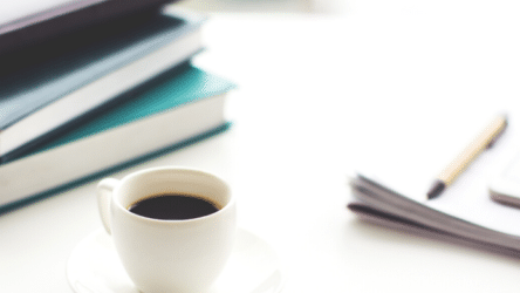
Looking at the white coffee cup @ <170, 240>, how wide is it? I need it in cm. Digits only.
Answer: 7.2
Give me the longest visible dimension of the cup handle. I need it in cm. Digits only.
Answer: 3.1
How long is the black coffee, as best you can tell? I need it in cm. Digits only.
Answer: 5.0
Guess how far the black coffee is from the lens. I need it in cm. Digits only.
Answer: 64.3
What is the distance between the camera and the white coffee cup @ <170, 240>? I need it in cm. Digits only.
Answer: 60.5
